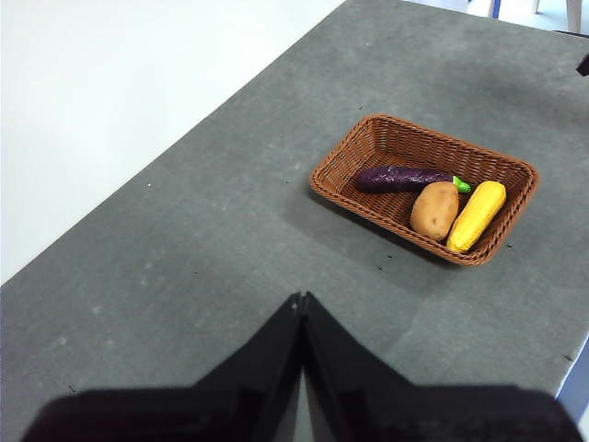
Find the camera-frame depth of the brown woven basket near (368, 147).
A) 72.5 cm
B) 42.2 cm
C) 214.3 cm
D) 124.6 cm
A
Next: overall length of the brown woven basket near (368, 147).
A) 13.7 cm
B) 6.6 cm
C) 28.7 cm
C
